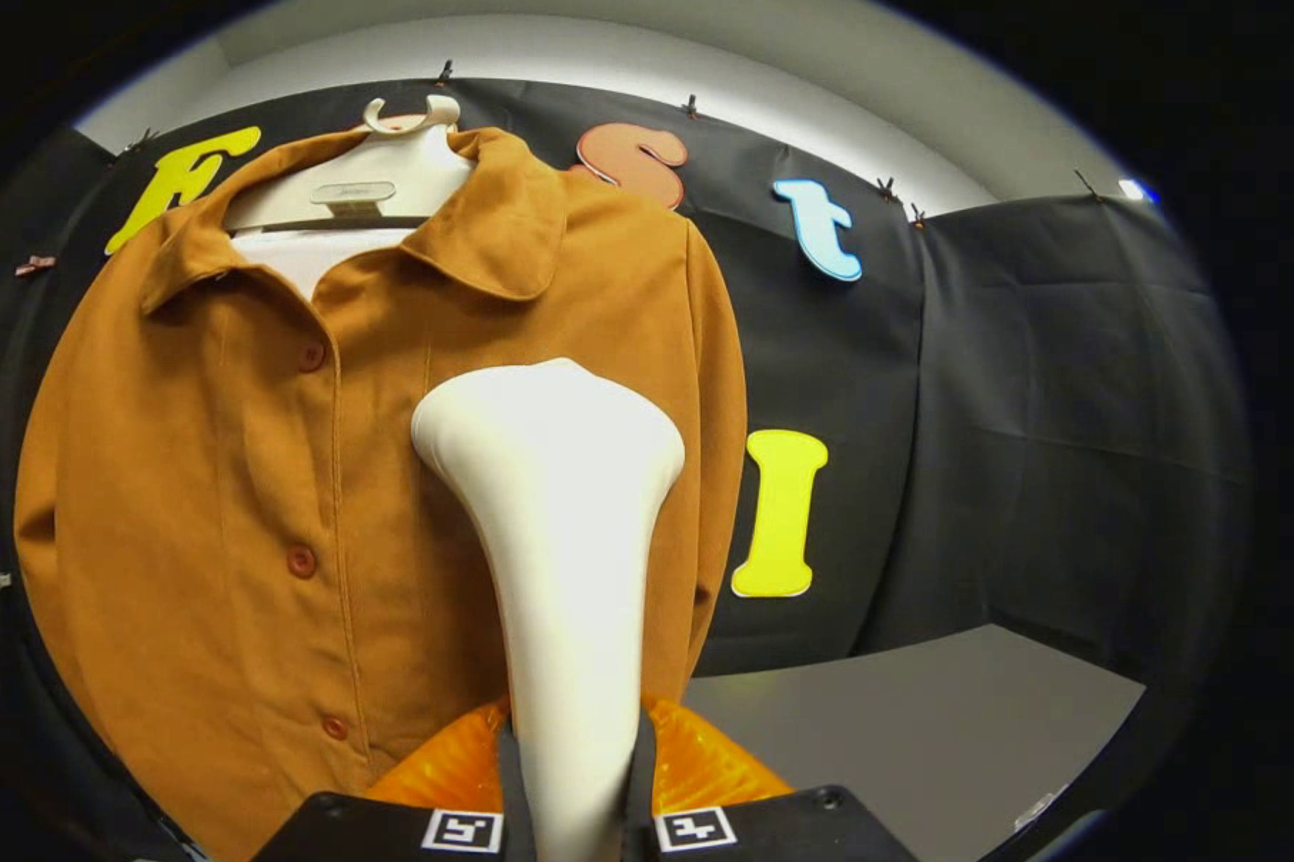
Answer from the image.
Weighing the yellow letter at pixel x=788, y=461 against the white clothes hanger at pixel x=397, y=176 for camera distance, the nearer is the white clothes hanger.
